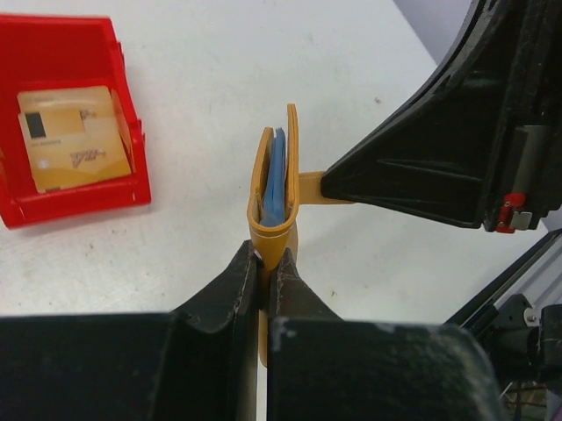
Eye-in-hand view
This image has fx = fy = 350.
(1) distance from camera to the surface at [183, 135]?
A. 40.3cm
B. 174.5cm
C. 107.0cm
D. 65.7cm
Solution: A
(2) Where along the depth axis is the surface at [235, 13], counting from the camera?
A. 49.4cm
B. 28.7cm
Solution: A
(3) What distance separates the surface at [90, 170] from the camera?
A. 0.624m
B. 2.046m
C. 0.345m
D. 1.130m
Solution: C
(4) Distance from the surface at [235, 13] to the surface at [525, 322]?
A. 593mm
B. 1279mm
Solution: A
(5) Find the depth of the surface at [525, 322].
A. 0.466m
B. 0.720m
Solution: A
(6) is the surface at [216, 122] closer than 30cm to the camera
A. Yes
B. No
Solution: B
